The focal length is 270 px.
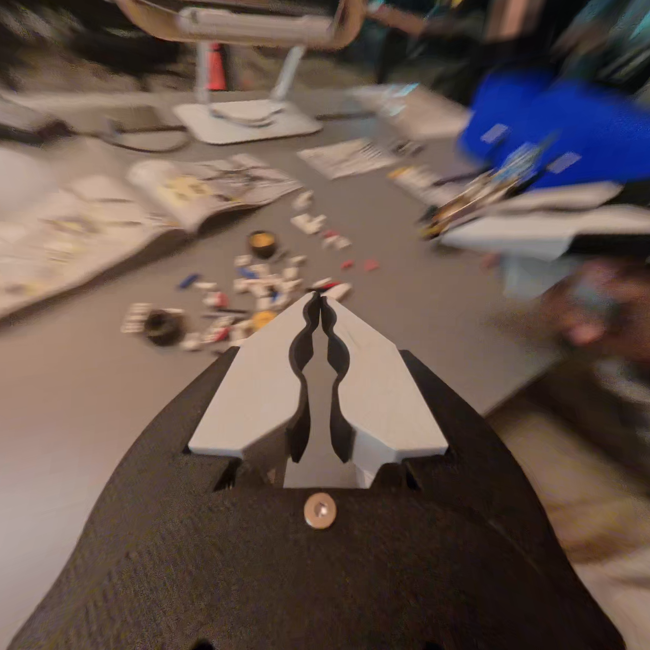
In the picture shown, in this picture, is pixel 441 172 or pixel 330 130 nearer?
pixel 441 172

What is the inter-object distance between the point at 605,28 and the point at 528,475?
7.521m

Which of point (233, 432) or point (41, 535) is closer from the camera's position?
point (233, 432)

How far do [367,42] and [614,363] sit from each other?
18.924 feet

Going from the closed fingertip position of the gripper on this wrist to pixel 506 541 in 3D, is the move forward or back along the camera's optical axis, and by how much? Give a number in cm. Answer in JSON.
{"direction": "back", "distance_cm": 10.6}

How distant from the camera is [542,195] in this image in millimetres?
179

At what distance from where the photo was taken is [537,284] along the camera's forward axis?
182 millimetres

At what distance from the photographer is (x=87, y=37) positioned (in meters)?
1.354

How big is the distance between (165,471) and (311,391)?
160mm

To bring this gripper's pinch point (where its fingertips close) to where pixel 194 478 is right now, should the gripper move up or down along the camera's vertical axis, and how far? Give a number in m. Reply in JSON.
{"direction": "down", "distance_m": 0.047}

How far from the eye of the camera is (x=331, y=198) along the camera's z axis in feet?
1.270

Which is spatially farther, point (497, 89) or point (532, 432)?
point (497, 89)

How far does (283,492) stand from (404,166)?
54.3cm

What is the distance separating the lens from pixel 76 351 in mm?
215

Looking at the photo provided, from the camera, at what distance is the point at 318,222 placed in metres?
0.342

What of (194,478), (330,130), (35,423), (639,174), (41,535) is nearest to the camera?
(194,478)

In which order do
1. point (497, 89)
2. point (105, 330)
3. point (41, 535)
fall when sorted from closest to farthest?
1. point (41, 535)
2. point (105, 330)
3. point (497, 89)

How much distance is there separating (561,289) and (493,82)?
46.5 cm

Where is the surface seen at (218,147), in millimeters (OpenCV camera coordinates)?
(-169, -282, 433)

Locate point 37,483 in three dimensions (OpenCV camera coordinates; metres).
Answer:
(-0.174, 0.096, 0.165)

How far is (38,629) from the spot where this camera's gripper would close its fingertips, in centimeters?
13.4

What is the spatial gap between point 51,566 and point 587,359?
44.6cm

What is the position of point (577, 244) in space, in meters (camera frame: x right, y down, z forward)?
(0.136, -0.043, 0.147)

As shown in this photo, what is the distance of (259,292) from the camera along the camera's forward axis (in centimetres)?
26.4

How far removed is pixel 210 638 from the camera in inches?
1.46

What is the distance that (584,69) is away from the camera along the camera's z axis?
3.166 meters

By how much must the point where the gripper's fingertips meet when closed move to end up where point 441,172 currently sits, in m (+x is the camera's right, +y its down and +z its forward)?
(0.204, -0.252, 0.325)
